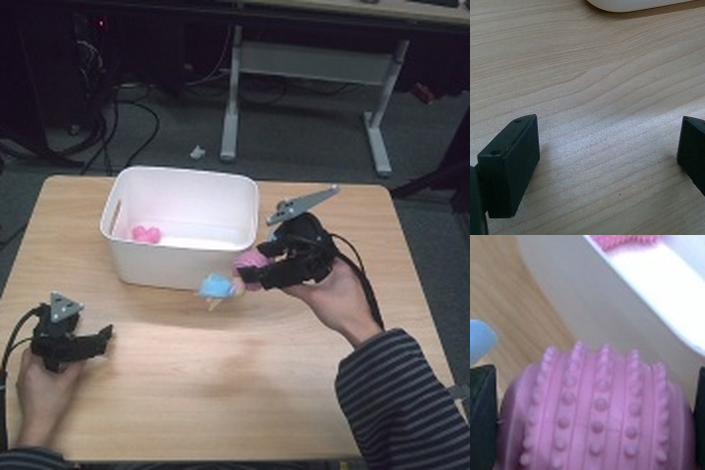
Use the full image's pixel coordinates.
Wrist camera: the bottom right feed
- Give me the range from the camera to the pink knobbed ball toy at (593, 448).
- 0.089 metres
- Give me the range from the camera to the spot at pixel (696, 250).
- 0.380 metres
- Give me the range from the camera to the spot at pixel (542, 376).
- 0.100 metres
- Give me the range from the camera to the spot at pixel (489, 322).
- 0.355 metres
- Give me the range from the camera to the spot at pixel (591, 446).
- 0.089 metres
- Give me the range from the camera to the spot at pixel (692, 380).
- 0.183 metres
